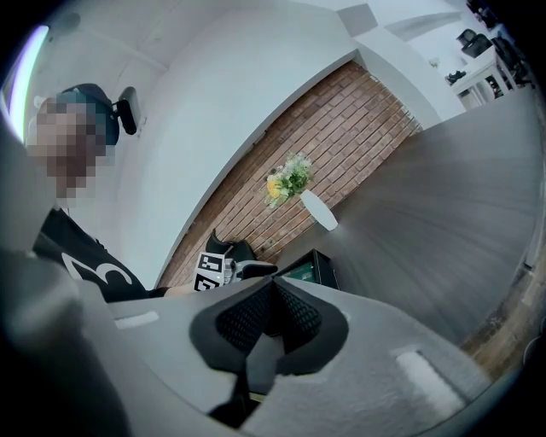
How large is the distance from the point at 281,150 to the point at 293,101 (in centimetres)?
30.0

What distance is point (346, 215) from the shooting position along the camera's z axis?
50.5cm

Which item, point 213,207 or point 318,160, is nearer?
point 318,160

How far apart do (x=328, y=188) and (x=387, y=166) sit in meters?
0.343

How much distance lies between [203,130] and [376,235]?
1038mm

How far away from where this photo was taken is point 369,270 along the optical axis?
0.696 feet

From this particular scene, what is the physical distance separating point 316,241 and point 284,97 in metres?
0.753

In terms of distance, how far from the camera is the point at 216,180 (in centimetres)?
77.1

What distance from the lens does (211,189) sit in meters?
0.805

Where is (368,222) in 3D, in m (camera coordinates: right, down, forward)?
(0.286, 0.018, 0.344)

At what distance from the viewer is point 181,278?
130.8 centimetres

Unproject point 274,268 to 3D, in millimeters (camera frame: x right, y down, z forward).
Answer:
(0, 142, 339)

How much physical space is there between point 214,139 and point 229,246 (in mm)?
672

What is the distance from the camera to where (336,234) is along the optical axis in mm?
455

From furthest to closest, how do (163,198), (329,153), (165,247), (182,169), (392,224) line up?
1. (165,247)
2. (163,198)
3. (182,169)
4. (329,153)
5. (392,224)

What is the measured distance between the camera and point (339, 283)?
0.251 metres

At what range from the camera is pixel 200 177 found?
77.5 cm

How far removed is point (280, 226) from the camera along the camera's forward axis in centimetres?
83.6

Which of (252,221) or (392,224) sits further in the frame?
(252,221)

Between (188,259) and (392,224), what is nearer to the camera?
(392,224)

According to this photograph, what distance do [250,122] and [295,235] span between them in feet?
2.404

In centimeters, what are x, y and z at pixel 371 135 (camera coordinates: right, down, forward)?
(55.9, -46.8, 56.5)

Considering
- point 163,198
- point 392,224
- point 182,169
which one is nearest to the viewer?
point 392,224
